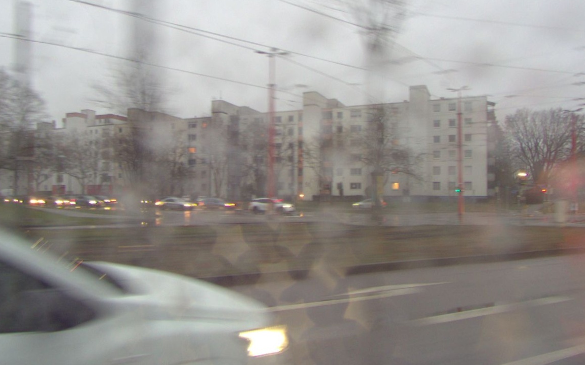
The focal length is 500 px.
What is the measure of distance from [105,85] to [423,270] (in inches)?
644

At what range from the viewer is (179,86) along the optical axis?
21394 mm

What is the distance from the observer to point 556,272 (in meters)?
10.1

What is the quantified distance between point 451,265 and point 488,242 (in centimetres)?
310

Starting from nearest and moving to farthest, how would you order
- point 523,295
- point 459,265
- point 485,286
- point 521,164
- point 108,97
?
point 523,295 → point 485,286 → point 459,265 → point 108,97 → point 521,164

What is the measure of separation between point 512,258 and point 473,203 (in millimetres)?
71118

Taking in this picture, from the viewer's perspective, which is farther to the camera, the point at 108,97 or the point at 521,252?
the point at 108,97

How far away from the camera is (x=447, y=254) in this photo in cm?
1143

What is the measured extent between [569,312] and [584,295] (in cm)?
114

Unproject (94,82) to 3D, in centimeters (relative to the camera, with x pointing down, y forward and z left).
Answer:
(-398, 1983, 816)

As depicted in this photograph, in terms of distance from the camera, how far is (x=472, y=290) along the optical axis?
27.1 feet

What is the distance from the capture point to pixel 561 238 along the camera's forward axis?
15.8 m

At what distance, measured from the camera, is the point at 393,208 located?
37.4 feet

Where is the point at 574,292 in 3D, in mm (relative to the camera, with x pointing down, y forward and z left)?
(1612, 8178, -4223)

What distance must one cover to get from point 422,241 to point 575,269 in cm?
378

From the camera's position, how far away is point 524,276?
30.9 feet

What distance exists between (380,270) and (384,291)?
237 cm

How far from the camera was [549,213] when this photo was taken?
28.0m

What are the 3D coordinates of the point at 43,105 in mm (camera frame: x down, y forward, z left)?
(-6578, 42083, 22116)

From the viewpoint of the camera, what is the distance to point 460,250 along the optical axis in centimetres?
1207

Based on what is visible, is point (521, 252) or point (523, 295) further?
point (521, 252)

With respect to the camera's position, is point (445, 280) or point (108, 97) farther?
point (108, 97)

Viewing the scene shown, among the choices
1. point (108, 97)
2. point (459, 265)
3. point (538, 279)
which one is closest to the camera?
point (538, 279)
